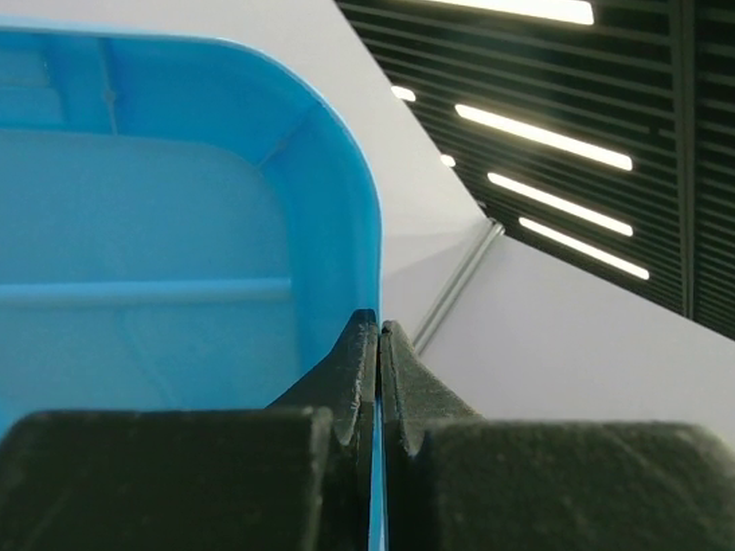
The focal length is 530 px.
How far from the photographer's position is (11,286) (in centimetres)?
13.1

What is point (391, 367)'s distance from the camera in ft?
0.338

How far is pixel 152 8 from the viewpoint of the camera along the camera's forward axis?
0.501 m

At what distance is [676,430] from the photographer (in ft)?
0.112

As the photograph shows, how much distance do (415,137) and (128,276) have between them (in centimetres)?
72.7

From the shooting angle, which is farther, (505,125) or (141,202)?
(505,125)

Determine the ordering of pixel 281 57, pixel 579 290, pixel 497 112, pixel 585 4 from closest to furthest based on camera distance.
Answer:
pixel 281 57 < pixel 579 290 < pixel 585 4 < pixel 497 112

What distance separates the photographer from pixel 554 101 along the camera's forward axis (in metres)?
2.823

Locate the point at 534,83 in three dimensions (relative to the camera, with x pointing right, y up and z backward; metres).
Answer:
(0.904, 1.038, -2.789)

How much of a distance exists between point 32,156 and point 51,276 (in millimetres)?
29

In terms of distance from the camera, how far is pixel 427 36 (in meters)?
3.006

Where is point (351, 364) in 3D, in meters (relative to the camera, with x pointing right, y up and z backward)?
(-0.003, -0.017, -0.103)

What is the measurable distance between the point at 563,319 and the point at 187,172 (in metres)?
0.936

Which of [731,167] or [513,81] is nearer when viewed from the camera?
[731,167]

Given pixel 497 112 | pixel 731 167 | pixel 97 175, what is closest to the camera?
pixel 97 175

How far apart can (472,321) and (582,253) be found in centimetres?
349.4

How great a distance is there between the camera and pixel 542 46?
98.14 inches

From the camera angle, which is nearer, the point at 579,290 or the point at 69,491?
the point at 69,491

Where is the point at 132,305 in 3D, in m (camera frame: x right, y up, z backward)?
(-0.060, -0.008, -0.135)

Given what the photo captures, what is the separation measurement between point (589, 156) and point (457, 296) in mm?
2466

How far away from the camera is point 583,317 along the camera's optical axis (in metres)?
0.951

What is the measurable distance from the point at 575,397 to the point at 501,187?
11.399ft

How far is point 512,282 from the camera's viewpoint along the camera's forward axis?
40.53 inches
